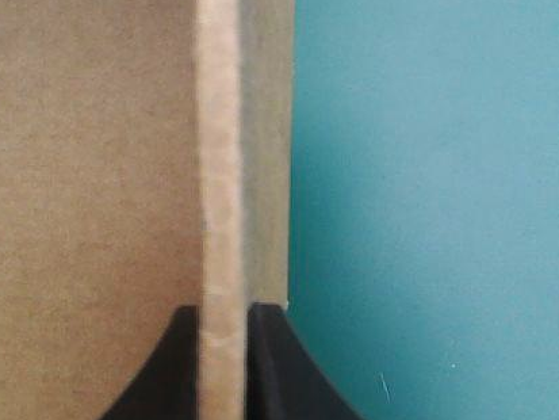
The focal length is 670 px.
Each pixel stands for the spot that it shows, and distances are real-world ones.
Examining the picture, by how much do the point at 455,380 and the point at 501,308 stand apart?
0.127 ft

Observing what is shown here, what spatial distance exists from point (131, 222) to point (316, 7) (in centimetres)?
20.6

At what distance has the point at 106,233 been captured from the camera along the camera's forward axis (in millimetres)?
181

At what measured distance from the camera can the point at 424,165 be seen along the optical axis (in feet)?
1.08

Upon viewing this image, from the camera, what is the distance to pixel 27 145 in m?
0.18

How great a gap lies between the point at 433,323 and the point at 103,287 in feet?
0.60

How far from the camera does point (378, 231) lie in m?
0.33

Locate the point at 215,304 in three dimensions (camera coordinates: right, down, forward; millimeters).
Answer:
(-9, 13, 91)

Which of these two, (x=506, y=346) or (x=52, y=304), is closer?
(x=52, y=304)

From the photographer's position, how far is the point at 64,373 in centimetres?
18.8

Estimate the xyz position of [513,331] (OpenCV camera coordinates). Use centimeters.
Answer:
(10.4, 5.4, 31.6)

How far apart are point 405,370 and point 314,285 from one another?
56 millimetres

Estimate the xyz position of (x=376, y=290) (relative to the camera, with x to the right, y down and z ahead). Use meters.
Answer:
(0.046, 0.038, 0.325)

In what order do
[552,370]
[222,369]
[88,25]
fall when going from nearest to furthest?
[222,369] < [88,25] < [552,370]

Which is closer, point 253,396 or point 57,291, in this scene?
point 253,396

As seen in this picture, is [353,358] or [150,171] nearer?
[150,171]

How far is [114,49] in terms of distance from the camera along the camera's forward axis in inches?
6.85

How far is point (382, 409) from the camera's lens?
0.32 meters

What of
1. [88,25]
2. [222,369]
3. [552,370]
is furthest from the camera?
[552,370]

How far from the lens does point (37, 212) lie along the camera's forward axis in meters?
0.18

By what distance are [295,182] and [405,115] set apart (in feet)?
0.20

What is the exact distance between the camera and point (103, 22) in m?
0.17
